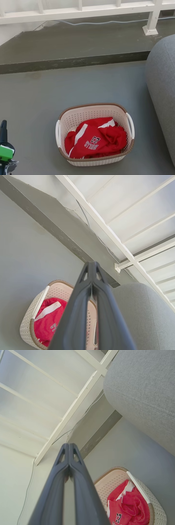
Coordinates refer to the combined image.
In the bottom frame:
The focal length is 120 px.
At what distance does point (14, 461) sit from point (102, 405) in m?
0.815

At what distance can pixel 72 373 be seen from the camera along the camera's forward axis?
0.915 metres

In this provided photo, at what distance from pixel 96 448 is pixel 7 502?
0.783 metres

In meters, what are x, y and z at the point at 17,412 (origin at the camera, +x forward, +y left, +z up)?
(0.930, 0.597, 0.215)

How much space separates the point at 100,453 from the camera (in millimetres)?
780

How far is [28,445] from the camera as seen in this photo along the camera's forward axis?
0.960 m

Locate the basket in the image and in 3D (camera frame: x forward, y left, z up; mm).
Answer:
(157,510), at (351, -189, -199)

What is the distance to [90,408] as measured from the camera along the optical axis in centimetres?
101.8

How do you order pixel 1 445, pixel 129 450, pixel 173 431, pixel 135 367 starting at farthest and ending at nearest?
pixel 1 445
pixel 129 450
pixel 135 367
pixel 173 431

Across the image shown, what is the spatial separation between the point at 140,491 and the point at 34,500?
90.5 cm

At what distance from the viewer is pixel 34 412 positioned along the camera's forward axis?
986mm

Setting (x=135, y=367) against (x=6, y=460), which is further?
(x=6, y=460)

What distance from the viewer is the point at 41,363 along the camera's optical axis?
0.811 m

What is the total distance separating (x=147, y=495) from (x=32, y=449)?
893 millimetres

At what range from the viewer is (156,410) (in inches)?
9.30

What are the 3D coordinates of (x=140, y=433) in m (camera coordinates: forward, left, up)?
(0.626, -0.250, 0.018)

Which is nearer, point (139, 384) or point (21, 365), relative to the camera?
point (139, 384)

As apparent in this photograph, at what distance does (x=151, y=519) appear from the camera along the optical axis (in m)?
0.312
